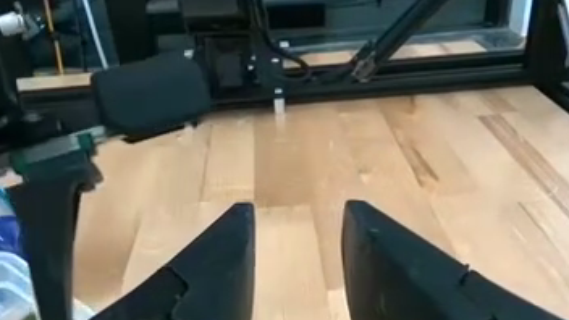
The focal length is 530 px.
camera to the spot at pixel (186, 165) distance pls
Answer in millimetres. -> 504 mm
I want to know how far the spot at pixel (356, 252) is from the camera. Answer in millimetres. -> 95 mm
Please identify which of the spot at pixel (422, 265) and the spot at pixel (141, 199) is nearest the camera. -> The spot at pixel (422, 265)
